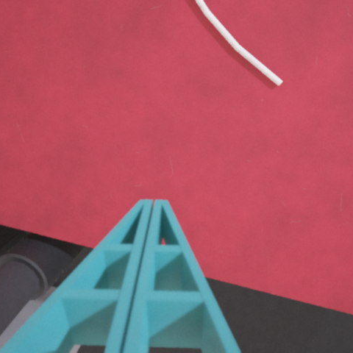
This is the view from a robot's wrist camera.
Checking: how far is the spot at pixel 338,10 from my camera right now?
26.4 centimetres
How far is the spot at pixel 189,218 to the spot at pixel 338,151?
19.2 centimetres
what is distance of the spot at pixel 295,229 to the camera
35.3 centimetres
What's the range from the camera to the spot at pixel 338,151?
30.9 centimetres
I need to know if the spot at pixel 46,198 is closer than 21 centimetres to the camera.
no
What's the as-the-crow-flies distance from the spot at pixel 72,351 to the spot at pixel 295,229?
143.6 centimetres
